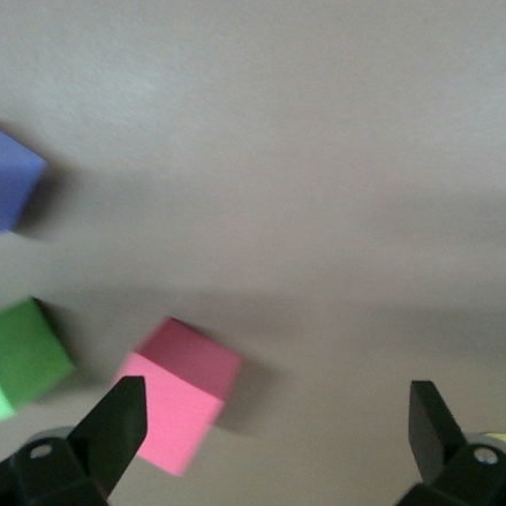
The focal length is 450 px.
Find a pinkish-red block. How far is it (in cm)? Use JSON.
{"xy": [189, 372], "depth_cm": 26.7}
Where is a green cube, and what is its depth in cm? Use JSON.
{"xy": [1, 361], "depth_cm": 27.4}
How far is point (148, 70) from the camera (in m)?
0.285
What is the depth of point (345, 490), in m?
0.330
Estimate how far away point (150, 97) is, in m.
0.288
